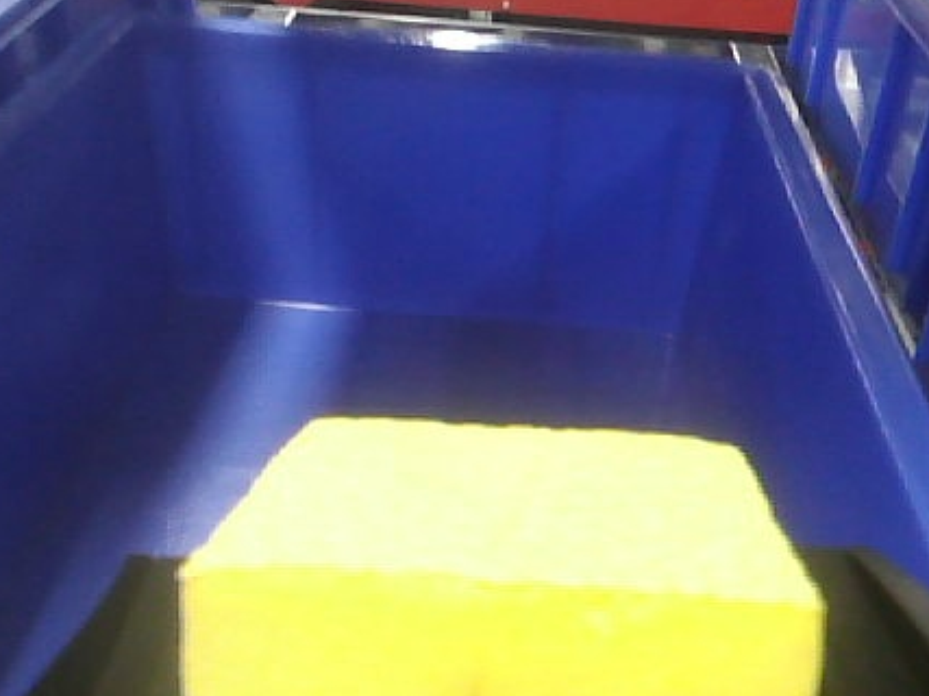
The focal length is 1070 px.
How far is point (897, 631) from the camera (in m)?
0.092
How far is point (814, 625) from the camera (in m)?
0.079
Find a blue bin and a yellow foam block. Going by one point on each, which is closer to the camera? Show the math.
Blue bin: pixel (225, 235), depth ≈ 63.6 cm
Yellow foam block: pixel (514, 655), depth ≈ 7.6 cm
Comparison: 7.6 < 63.6
Answer: yellow foam block
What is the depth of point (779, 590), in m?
0.079
